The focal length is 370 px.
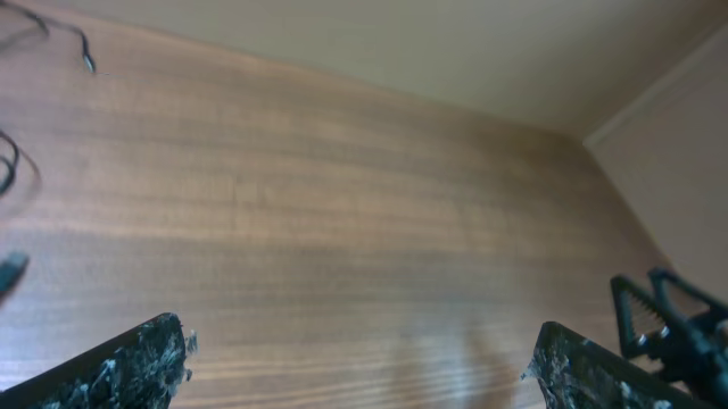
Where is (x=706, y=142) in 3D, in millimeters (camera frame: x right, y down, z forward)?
(745, -137, 794)

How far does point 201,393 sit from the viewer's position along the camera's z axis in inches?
13.08

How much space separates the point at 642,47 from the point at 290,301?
90.5cm

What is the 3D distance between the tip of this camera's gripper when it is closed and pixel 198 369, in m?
0.32

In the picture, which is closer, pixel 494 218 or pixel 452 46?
pixel 494 218

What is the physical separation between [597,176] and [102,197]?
3.415 feet

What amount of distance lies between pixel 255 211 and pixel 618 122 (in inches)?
37.99

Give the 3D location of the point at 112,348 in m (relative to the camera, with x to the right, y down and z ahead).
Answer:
(-0.049, 0.028, 0.071)

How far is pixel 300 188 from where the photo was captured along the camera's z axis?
0.52m

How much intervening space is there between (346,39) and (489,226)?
0.42 metres

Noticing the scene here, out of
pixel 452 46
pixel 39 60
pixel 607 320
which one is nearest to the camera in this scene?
pixel 39 60

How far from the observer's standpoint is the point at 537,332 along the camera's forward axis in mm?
546

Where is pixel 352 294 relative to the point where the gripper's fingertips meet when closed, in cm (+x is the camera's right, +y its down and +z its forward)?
(-1.4, 7.6, 36.0)

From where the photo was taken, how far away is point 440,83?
77.8 cm

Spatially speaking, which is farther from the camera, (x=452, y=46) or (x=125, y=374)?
(x=452, y=46)

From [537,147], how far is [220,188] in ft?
2.46

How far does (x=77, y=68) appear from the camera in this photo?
18.97 inches

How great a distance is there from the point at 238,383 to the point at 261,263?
13.1cm

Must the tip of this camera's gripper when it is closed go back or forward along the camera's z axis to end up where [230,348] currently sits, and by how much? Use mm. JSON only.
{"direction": "forward", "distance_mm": 269}

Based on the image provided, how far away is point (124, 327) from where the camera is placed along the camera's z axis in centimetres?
33.7

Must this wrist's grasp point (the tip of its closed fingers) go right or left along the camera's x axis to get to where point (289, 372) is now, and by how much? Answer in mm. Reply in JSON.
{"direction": "left", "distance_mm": 75}

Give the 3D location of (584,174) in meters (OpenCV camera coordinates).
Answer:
(0.547, -0.078, 0.912)

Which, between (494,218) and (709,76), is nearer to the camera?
(494,218)

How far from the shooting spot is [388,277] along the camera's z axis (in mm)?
493

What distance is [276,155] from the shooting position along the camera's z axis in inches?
21.14

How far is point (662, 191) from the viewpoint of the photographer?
85.6cm

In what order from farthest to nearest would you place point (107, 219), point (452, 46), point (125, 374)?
point (452, 46) → point (107, 219) → point (125, 374)
